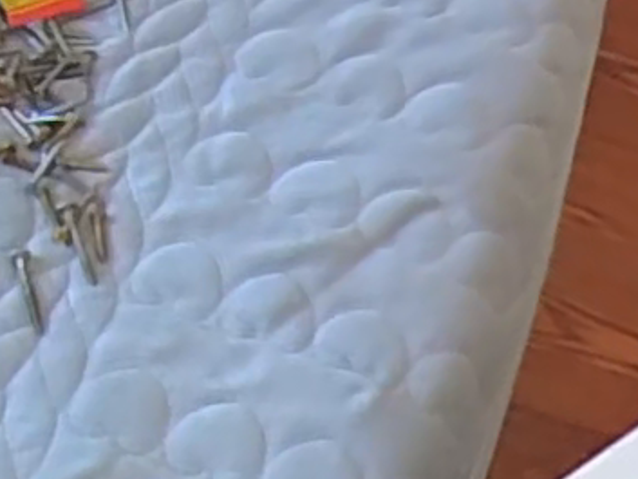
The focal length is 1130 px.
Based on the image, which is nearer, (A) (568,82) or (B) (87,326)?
(B) (87,326)

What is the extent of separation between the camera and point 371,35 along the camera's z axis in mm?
565

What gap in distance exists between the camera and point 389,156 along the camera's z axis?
0.532 metres

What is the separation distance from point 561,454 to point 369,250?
48.1 centimetres

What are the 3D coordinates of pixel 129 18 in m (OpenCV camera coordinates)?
(-0.095, -0.111, 0.556)

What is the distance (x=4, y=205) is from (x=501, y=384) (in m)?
0.244

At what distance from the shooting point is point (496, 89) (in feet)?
1.836

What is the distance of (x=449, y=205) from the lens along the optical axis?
1.720 feet

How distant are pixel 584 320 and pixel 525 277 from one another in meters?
0.473

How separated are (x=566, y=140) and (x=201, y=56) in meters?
0.191

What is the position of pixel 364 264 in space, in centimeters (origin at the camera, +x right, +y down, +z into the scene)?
(2.0, 1.1, 50.8)

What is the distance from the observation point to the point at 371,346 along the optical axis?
49.3cm

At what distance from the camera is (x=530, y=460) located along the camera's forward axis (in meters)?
0.930

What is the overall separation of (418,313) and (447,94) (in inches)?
4.58

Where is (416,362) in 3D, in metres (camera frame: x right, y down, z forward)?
(0.042, 0.053, 0.496)

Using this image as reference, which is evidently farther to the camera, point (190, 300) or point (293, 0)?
point (293, 0)

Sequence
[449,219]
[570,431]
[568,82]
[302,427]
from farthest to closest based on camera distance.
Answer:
[570,431]
[568,82]
[449,219]
[302,427]

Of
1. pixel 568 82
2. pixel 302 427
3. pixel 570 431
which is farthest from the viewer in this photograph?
pixel 570 431

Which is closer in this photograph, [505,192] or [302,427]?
[302,427]

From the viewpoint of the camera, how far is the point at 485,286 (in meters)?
0.523

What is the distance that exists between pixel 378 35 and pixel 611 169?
570mm

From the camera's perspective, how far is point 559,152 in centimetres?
57.9

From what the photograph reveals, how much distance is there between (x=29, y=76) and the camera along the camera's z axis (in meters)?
0.540
